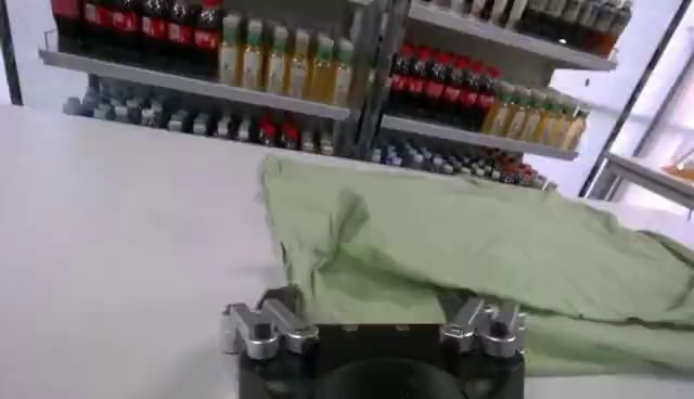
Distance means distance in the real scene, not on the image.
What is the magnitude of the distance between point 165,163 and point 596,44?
1599 millimetres

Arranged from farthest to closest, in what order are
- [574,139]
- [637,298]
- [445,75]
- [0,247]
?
[574,139], [445,75], [637,298], [0,247]

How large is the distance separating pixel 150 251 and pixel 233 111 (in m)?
1.19

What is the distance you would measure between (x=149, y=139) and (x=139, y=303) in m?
0.29

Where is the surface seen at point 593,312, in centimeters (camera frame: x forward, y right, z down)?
(32.5, 22.5, 9.9)

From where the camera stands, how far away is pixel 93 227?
0.27m

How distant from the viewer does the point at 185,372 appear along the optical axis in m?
0.18

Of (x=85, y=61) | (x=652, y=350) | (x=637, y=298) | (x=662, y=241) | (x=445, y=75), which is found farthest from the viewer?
(x=445, y=75)

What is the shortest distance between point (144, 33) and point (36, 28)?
0.34 meters

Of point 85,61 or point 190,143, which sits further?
point 85,61

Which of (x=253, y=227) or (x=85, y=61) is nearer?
(x=253, y=227)

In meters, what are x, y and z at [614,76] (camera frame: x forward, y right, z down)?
(2.018, 1.513, -0.727)

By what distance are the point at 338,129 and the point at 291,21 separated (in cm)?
44.9

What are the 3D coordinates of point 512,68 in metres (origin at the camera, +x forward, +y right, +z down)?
(1.624, 0.749, -0.618)

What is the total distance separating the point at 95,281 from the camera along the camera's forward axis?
223 mm

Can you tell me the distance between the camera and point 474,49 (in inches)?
60.05

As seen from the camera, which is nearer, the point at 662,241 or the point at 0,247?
the point at 0,247

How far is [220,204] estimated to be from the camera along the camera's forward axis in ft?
1.12

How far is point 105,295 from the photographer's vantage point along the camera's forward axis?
0.21 meters

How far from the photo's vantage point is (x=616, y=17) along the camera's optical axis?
129.5 centimetres

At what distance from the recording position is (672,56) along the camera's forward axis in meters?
2.13

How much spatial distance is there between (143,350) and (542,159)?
2.37 m

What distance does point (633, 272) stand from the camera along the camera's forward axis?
42.5cm
